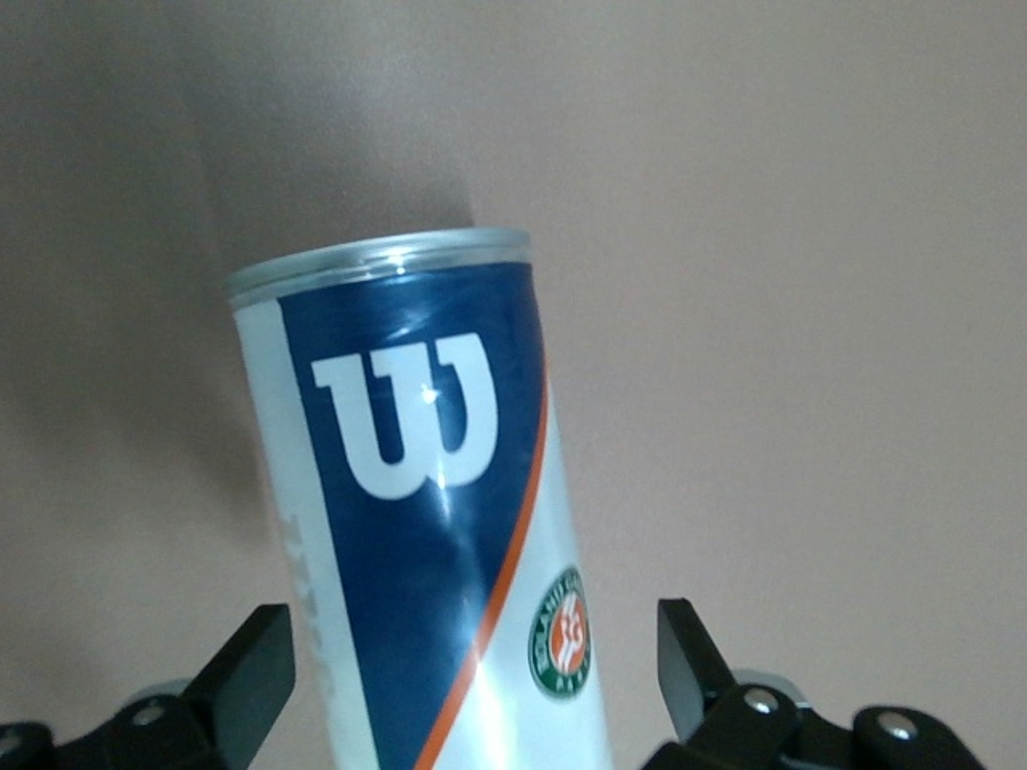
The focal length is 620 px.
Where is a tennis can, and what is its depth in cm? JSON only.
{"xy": [422, 528], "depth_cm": 12.0}
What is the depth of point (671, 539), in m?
0.225
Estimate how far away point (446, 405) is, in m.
0.120
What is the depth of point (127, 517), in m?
0.179
